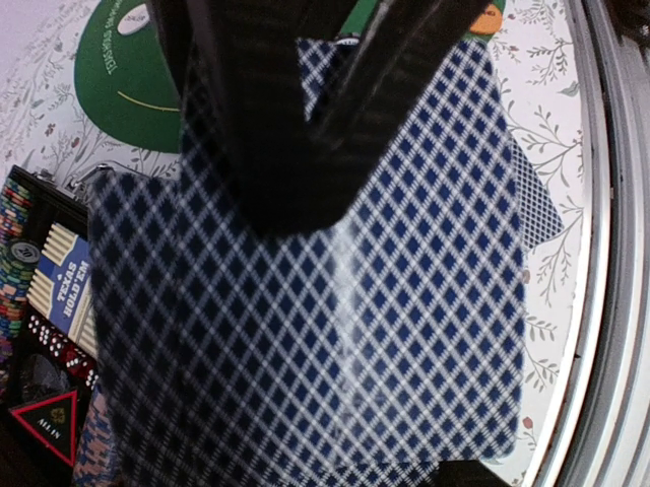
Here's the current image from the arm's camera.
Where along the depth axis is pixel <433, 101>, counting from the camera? 57mm
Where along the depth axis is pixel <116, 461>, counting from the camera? 147mm
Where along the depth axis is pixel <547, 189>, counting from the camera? 189mm
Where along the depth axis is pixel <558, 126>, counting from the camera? 198mm
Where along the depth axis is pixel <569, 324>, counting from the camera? 167mm
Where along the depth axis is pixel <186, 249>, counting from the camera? 44mm
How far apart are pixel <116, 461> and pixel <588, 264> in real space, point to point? 327mm
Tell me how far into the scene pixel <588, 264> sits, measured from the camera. 192mm
